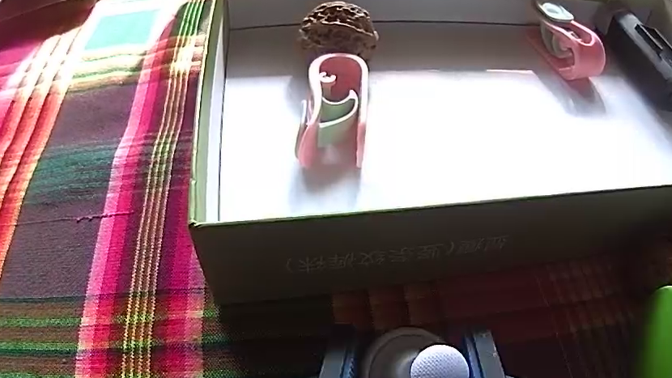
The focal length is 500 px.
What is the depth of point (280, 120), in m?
0.179
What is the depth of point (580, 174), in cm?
18.5
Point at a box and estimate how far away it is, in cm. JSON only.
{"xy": [491, 163], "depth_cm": 18.1}
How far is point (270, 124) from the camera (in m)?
0.177
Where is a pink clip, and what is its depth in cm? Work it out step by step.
Position in the image: (334, 111)
Opposite edges: (302, 107), (366, 115)
Span in the image = √((366 − 302)² + (115 − 107)²) = 64 px
True span ≈ 2.2 cm
Distance from the camera = focal length × true span ÷ span in the image = 500 × 2.2 ÷ 64 = 17.2 cm
